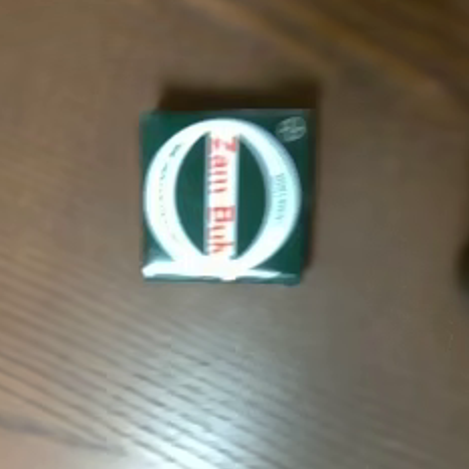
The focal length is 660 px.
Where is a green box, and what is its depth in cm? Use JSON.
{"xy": [228, 166], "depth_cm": 23.9}
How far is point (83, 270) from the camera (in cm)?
27.9
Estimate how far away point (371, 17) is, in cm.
24.7
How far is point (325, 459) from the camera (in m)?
0.284
